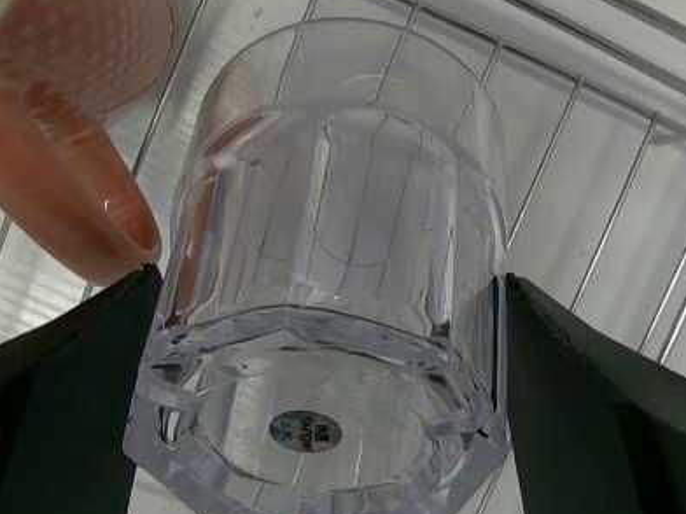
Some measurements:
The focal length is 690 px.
i need the depth for the point at 265,270
Answer: 112 millimetres
Compute the depth of the point at 396,263 in camera coordinates.
Answer: 115 millimetres
For the point at 412,217 and the point at 203,62, which is farther from the camera?
Answer: The point at 203,62
does the point at 611,97 sit further than 100 millimetres away from the lens
Answer: Yes
